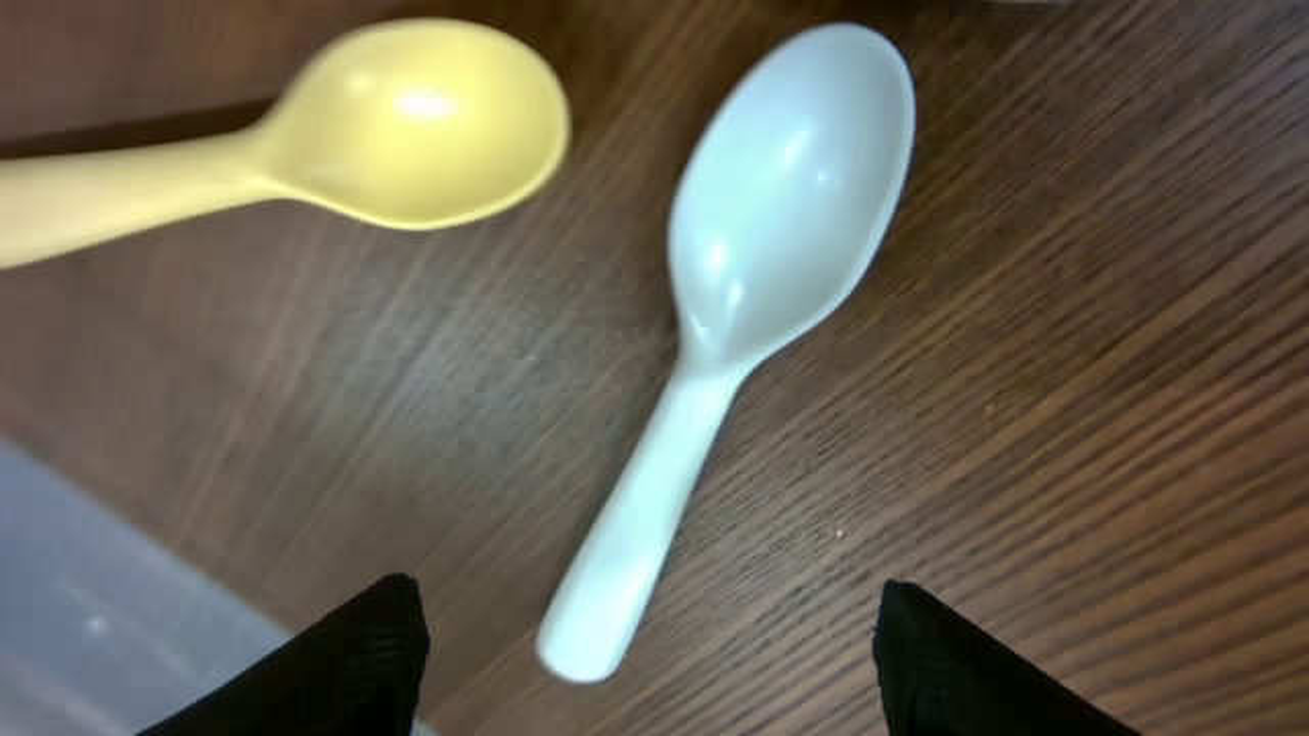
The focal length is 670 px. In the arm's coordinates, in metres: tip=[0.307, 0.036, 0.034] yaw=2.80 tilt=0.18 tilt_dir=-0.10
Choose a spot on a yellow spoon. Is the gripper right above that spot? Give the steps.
Yellow spoon: pixel (412, 135)
Spot straight below the gripper: (685, 445)
Error right in the image: about -0.047 m
Error up in the image: about 0.059 m
Image right, in the arm's axes = (cos(yaw), sin(yaw)) = (cos(2.80), sin(2.80)) = (-0.942, 0.335)
Image up, in the arm's axes = (-sin(yaw), cos(yaw)) = (-0.335, -0.942)
Move = error right * image right + error up * image up = -0.047 * (-0.942, 0.335) + 0.059 * (-0.335, -0.942) = (0.025, -0.071) m
Target = tip + move = (0.307, 0.036) + (0.025, -0.071) = (0.332, -0.035) m
Distance to move = sqrt(0.025^2 + (-0.071)^2) = 0.075 m
Lined up (within 0.02 m)? 0.075 >= 0.02, so no
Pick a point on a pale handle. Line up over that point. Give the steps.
Pale handle: pixel (602, 595)
Spot straight below the gripper: (685, 445)
Error right in the image: about -0.017 m
Error up in the image: about -0.043 m
Image right, in the arm's axes = (cos(yaw), sin(yaw)) = (cos(2.80), sin(2.80)) = (-0.942, 0.335)
Image up, in the arm's axes = (-sin(yaw), cos(yaw)) = (-0.335, -0.942)
Move = error right * image right + error up * image up = -0.017 * (-0.942, 0.335) + (-0.043) * (-0.335, -0.942) = (0.030, 0.035) m
Target = tip + move = (0.307, 0.036) + (0.030, 0.035) = (0.337, 0.071) m
Distance to move = sqrt(0.030^2 + 0.035^2) = 0.046 m
Lined up already (within 0.02 m)? 0.046 >= 0.02, so no
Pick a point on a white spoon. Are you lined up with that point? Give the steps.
White spoon: pixel (792, 180)
Spot straight below the gripper: (685, 445)
Error right in the image: about 0.016 m
Error up in the image: about 0.053 m
Image right, in the arm's axes = (cos(yaw), sin(yaw)) = (cos(2.80), sin(2.80)) = (-0.942, 0.335)
Image up, in the arm's axes = (-sin(yaw), cos(yaw)) = (-0.335, -0.942)
Move = error right * image right + error up * image up = 0.016 * (-0.942, 0.335) + 0.053 * (-0.335, -0.942) = (-0.033, -0.045) m
Target = tip + move = (0.307, 0.036) + (-0.033, -0.045) = (0.274, -0.009) m
Distance to move = sqrt((-0.033)^2 + (-0.045)^2) = 0.056 m
Lined up (within 0.02 m)? 0.056 >= 0.02, so no
